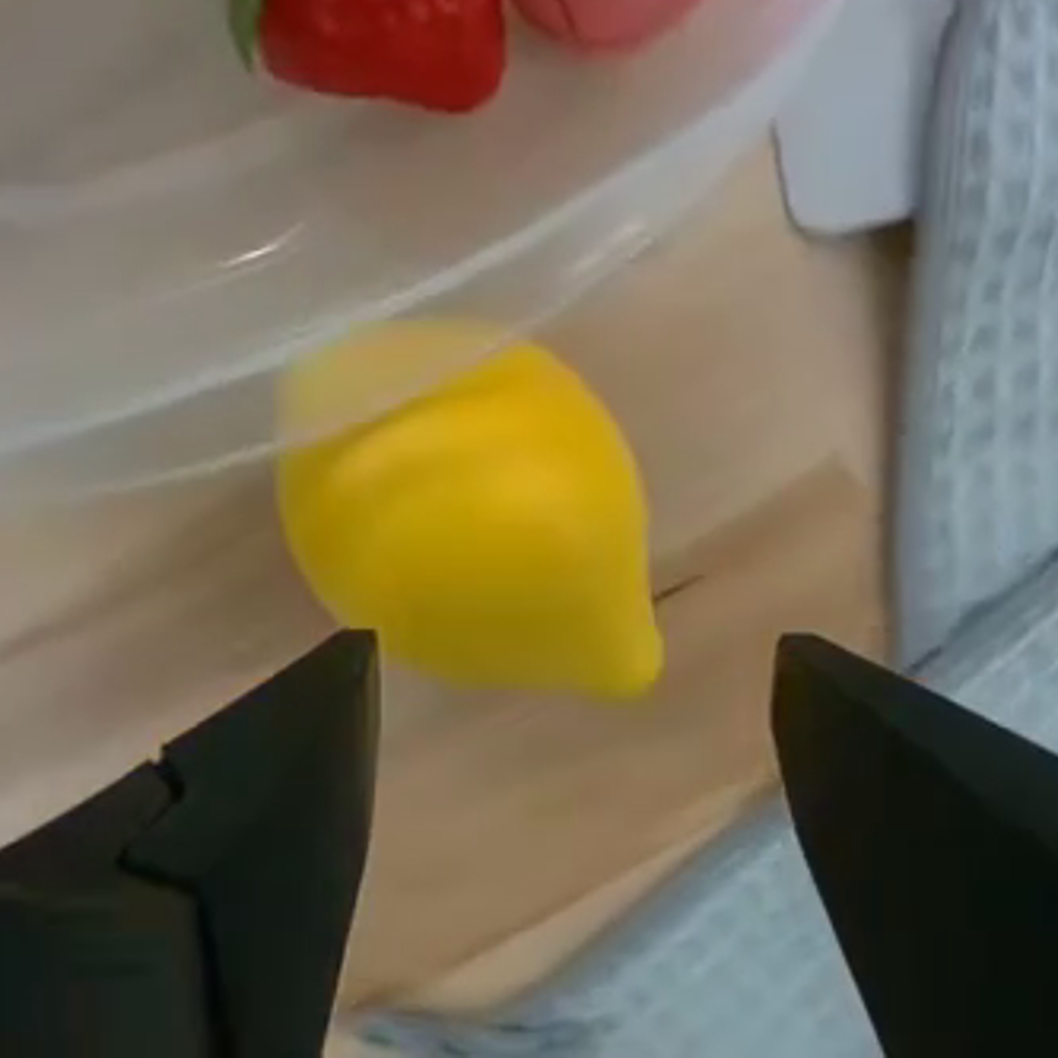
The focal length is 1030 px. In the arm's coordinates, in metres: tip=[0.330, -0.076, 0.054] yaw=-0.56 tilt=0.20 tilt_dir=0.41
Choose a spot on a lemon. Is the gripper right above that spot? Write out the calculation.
Lemon: pixel (471, 519)
Where the gripper would land: (553, 621)
Error right in the image ≈ -0.011 m
Error up in the image ≈ 0.013 m
Image right, in the arm's axes = (cos(yaw), sin(yaw)) = (cos(-0.56), sin(-0.56)) = (0.847, -0.531)
Image up, in the arm's axes = (-sin(yaw), cos(yaw)) = (0.531, 0.847)
Move = error right × image right + error up × image up = -0.011 × (0.847, -0.531) + 0.013 × (0.531, 0.847) = (-0.002, 0.017) m
Target = tip + move = (0.330, -0.076) + (-0.002, 0.017) = (0.328, -0.059) m
Length of the move = √((-0.002)² + 0.017²) = 0.017 m
Lined up (within 0.02 m)? 0.017 < 0.02, so yes
